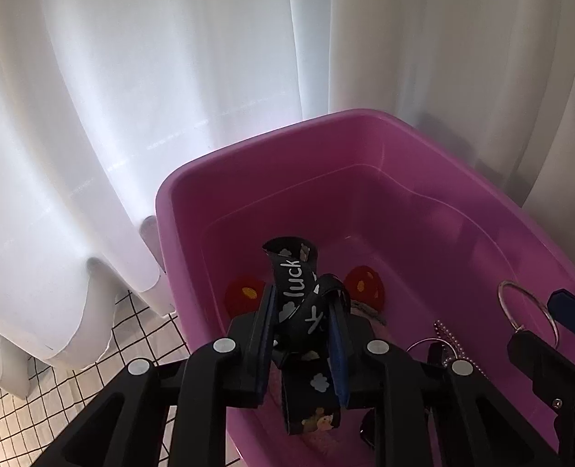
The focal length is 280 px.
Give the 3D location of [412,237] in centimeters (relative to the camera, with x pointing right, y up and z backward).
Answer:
(14.6, -0.5, -30.8)

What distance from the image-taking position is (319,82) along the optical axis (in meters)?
0.29

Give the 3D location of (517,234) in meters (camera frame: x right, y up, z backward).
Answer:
(0.191, -0.003, -0.177)

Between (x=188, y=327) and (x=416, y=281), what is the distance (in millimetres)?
284

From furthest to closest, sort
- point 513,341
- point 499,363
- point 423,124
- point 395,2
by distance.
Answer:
1. point 423,124
2. point 499,363
3. point 395,2
4. point 513,341

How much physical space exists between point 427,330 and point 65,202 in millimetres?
401

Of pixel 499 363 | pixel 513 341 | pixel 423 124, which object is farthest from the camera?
pixel 423 124

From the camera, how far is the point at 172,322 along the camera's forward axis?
33.4cm

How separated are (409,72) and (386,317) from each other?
0.981 ft

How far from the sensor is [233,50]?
0.665 feet

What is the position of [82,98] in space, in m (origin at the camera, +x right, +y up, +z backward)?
(-0.186, 0.118, -0.179)

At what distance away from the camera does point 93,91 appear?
0.598ft

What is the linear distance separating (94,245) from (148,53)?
182 millimetres

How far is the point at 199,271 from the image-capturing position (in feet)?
0.67

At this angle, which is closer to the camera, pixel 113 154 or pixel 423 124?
pixel 113 154

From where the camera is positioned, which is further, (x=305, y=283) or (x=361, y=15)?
(x=361, y=15)

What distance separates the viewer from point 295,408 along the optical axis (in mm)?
90

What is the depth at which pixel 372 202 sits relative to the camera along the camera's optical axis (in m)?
0.34

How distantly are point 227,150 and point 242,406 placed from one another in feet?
0.69

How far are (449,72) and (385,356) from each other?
0.33 meters

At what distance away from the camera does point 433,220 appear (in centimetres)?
26.8

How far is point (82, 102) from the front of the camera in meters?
0.18

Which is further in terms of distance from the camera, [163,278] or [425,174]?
[163,278]
